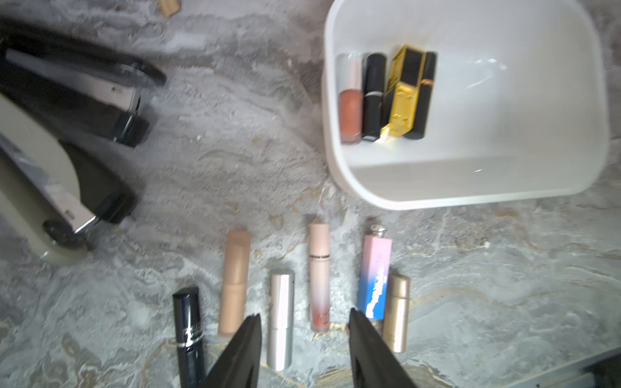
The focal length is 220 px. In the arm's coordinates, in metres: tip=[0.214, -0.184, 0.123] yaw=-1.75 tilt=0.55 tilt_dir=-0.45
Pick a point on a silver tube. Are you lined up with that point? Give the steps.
Silver tube: at (281, 305)
Where the gripper would land: (286, 264)
Offset right in the picture ≈ -0.006 m
Offset up in the picture ≈ -0.027 m
Picture right, in the arm's axes = (cos(yaw), sin(yaw)) = (cos(-1.75), sin(-1.75)) = (-0.178, -0.984)
Picture up, in the arm's axes = (-sin(yaw), cos(yaw)) = (0.984, -0.178)
Move = offset right · picture right + offset up · picture up = -0.006 · (-0.178, -0.984) + (-0.027) · (0.984, -0.178) = (-0.025, 0.011) m
New position = tip + move = (0.214, -0.184) + (-0.025, 0.011) = (0.189, -0.173) m
Distance to move = √((-0.025)² + 0.011²) = 0.027 m
Lined up (within 0.02 m)? 0.027 ≥ 0.02, so no
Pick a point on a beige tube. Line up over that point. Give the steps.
Beige tube: at (238, 249)
Where the gripper would land: (286, 264)
Offset right in the picture ≈ -0.042 m
Offset up in the picture ≈ 0.017 m
Picture right, in the arm's axes = (cos(yaw), sin(yaw)) = (cos(-1.75), sin(-1.75)) = (-0.178, -0.984)
Picture up, in the arm's axes = (-sin(yaw), cos(yaw)) = (0.984, -0.178)
Move = offset right · picture right + offset up · picture up = -0.042 · (-0.178, -0.984) + 0.017 · (0.984, -0.178) = (0.024, 0.038) m
New position = tip + move = (0.214, -0.184) + (0.024, 0.038) = (0.238, -0.146) m
Distance to move = √(0.024² + 0.038²) = 0.045 m
Lined up before the move (within 0.02 m)? 0.045 ≥ 0.02, so no
